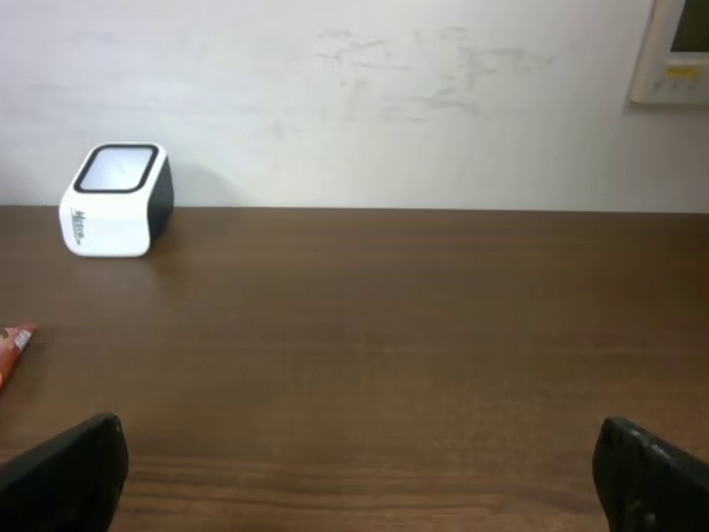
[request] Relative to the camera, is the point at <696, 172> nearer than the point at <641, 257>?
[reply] no
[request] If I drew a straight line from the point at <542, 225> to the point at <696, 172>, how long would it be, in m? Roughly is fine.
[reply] 0.22
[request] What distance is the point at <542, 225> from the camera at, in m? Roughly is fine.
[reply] 0.60
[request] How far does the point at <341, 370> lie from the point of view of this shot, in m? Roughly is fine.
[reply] 0.36
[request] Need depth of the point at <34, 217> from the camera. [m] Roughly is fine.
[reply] 0.59
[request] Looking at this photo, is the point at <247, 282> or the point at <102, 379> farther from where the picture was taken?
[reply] point at <247, 282>
